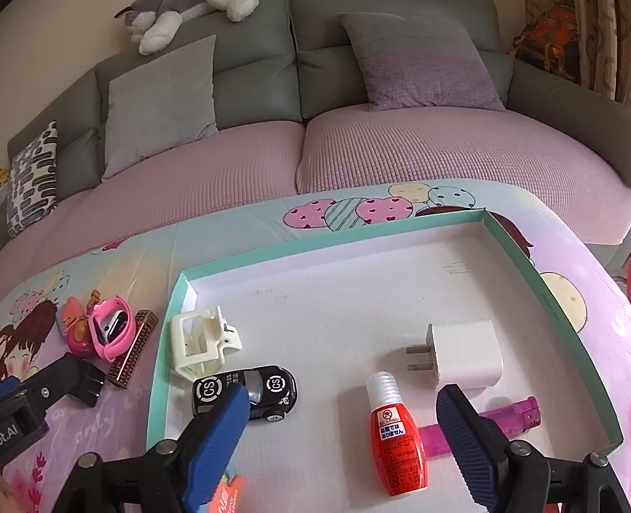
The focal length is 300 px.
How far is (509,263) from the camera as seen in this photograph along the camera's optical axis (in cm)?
21.8

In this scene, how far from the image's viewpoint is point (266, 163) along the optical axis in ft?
1.81

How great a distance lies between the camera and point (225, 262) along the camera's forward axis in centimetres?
25.9

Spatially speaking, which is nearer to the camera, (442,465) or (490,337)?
(442,465)

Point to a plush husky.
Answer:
(188,6)

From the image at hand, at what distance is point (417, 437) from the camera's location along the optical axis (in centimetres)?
13.1

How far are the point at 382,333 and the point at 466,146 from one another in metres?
0.43

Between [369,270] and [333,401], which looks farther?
[369,270]

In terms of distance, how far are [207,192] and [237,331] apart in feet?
1.08

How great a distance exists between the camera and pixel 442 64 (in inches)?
25.60

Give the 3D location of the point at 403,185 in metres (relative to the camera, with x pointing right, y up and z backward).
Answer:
(0.111, 0.094, -0.370)

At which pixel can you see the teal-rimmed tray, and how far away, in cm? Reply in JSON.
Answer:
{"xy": [334, 311], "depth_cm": 22.7}

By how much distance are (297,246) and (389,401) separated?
15.3 centimetres

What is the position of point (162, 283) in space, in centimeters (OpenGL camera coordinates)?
(-17.2, -2.4, -30.3)

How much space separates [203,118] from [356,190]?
24.30 inches

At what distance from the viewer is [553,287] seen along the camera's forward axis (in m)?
0.20

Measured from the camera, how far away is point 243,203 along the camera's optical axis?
45.7 cm

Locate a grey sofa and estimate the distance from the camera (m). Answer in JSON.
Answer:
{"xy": [257, 75], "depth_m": 0.821}

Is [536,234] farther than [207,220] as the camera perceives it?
No

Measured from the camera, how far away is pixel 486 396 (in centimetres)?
15.1
